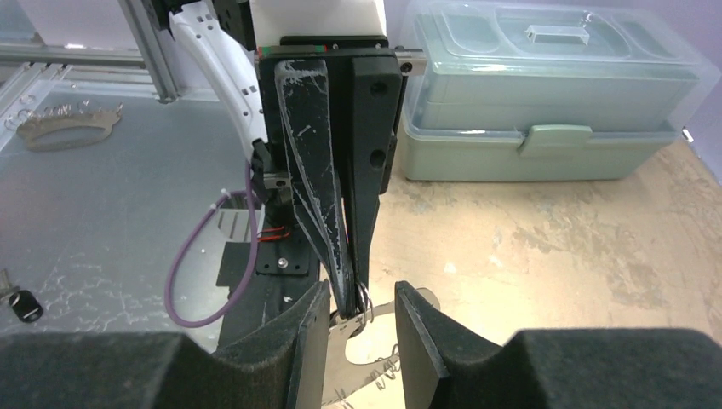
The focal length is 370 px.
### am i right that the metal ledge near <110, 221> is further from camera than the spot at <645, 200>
no

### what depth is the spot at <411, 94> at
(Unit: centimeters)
The camera is 51.7 cm from the spot at <411, 94>.

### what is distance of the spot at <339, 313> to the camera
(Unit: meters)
I'd say 0.190 m.

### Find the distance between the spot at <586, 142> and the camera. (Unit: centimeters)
I'd estimate 53.2 cm.

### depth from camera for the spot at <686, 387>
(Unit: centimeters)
The camera is 3.1 cm from the spot at <686, 387>.

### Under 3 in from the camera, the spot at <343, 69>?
no

